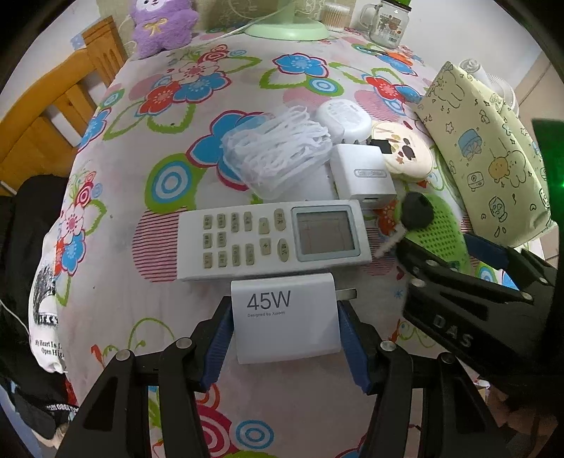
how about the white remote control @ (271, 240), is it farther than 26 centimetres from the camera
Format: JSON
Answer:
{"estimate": false}
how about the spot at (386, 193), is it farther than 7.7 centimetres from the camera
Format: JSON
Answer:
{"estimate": true}
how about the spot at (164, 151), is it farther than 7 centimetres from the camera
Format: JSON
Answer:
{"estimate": true}
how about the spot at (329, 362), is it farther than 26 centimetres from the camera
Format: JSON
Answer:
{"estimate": false}
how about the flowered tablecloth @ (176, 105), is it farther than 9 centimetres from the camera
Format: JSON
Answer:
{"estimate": true}
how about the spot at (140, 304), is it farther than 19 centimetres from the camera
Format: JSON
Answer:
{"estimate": false}
